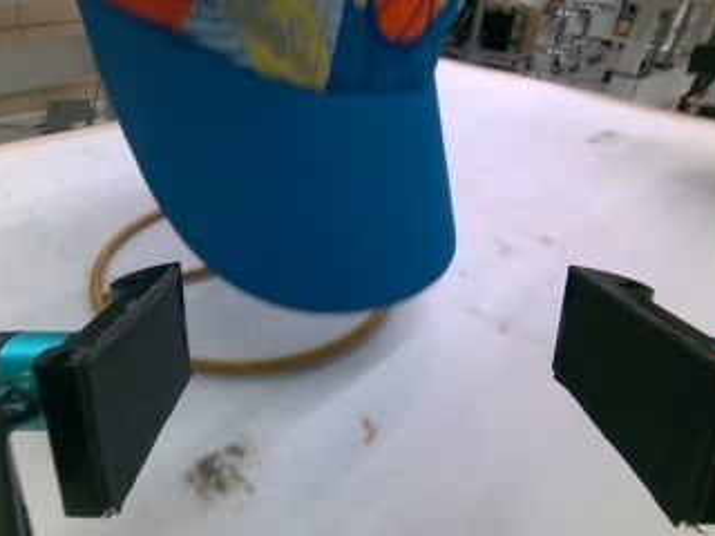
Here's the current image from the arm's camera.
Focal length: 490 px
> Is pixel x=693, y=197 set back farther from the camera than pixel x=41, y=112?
no
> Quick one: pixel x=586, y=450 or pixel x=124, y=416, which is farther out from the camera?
pixel x=586, y=450
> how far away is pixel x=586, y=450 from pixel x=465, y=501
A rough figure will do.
55 millimeters
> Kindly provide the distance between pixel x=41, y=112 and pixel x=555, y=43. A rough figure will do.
3475 millimeters
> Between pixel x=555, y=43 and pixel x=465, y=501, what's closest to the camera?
pixel x=465, y=501
